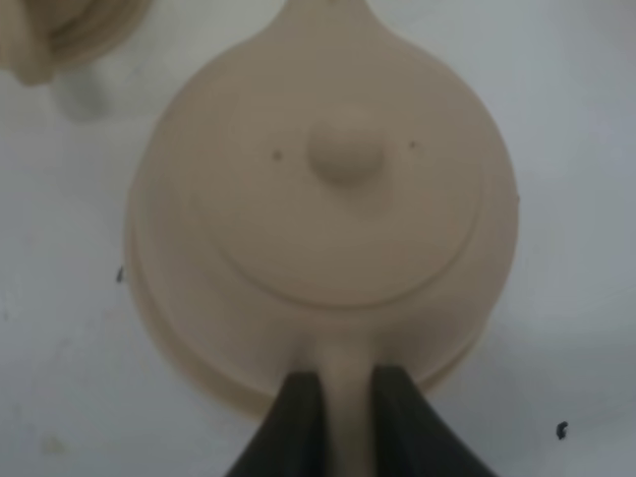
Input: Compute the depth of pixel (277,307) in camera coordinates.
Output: The camera is 0.143 m from pixel (277,307).
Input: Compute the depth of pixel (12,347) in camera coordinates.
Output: The camera is 0.170 m from pixel (12,347).
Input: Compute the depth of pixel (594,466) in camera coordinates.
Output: The camera is 0.195 m from pixel (594,466).
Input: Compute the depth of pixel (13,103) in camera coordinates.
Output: The camera is 0.180 m from pixel (13,103).
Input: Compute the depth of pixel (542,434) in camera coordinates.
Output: The camera is 0.193 m from pixel (542,434).
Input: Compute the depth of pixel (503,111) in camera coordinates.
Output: The camera is 0.208 m from pixel (503,111).
